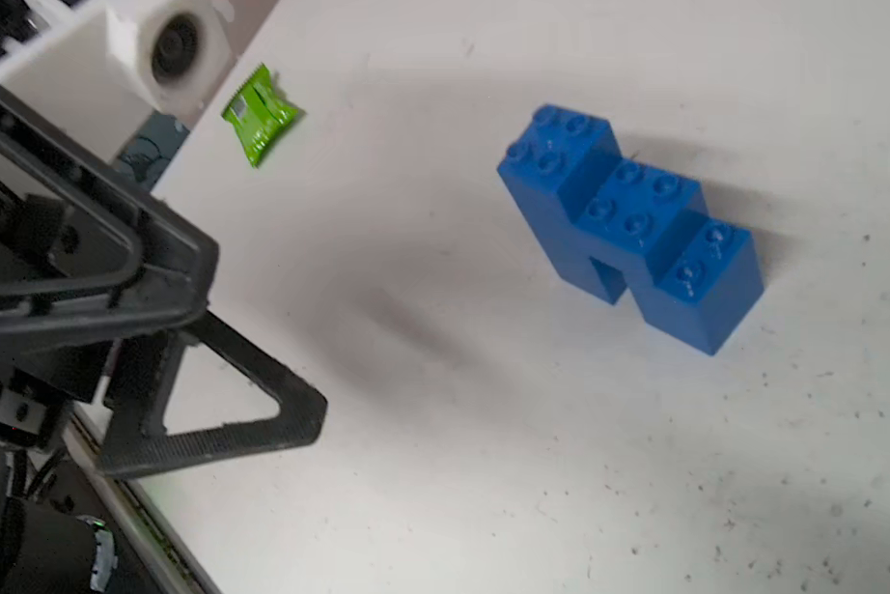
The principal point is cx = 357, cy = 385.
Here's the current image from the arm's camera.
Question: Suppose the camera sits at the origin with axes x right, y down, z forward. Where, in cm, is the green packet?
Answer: (-8.0, -19.7, 52.1)

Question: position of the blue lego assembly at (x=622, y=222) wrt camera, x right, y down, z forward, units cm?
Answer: (9.3, -5.2, 23.4)

